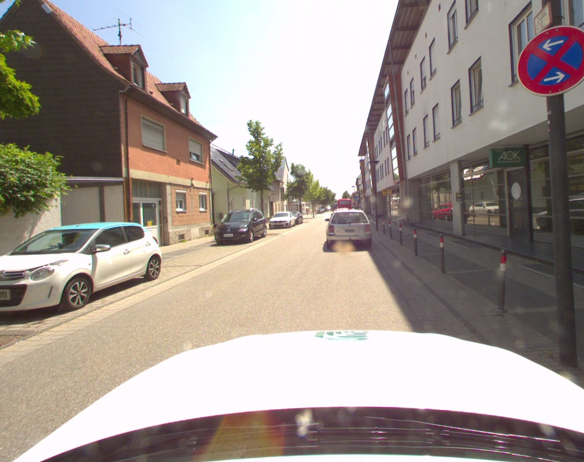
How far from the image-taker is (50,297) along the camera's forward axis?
240 inches

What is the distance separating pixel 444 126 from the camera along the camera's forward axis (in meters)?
12.3

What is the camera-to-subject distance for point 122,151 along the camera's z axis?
48.7 feet

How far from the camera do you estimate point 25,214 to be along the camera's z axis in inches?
399

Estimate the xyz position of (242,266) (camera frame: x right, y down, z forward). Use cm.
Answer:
(-131, 96, 975)

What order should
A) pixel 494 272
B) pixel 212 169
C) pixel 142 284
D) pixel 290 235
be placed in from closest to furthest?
pixel 494 272
pixel 142 284
pixel 290 235
pixel 212 169

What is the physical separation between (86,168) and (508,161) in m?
15.9

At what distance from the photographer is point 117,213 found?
1498 centimetres

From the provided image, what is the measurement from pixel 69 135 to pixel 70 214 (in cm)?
320

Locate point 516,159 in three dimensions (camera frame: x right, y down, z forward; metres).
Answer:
(6.48, -2.00, 8.69)

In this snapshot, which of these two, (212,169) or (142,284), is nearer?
(142,284)

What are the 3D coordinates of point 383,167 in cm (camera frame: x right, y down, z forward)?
(929, -625, 3217)

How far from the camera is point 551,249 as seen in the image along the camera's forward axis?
7.25 m

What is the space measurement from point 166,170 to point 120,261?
1176 cm

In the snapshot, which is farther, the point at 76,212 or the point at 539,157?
the point at 76,212

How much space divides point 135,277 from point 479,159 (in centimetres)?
1213

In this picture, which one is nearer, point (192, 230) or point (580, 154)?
point (580, 154)

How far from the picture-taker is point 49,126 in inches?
589

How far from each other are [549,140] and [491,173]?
742cm

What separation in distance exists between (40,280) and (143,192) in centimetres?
1145

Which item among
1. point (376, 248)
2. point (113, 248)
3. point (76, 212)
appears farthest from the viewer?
point (76, 212)

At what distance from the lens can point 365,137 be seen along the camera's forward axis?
50.0 m

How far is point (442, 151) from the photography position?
12802mm
